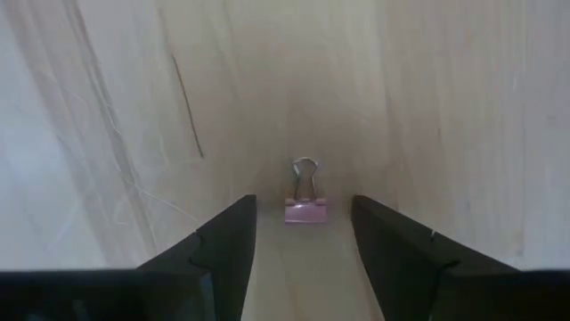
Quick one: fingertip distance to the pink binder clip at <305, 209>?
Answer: 1.2 cm
